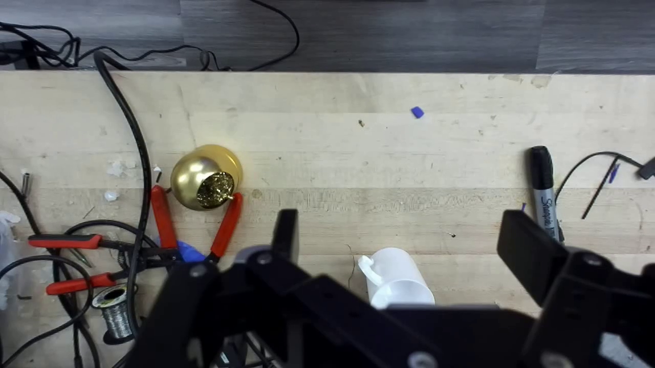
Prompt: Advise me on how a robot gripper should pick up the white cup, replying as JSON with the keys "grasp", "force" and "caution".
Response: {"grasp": "close the jaws around the body or pinch the handle", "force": "gentle but firm", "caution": "avoid knocking it or dropping it, as it may break"}

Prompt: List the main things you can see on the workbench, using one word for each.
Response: Mug, marker, pliers, solder, cables

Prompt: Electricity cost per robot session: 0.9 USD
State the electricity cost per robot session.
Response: The electricity cost per robot session is 0.9 USD.

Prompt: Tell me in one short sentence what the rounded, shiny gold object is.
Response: It looks like a brass-wool soldering tip cleaner in a round gold holder.

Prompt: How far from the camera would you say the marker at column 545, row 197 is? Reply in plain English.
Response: Around 0.453 metres.

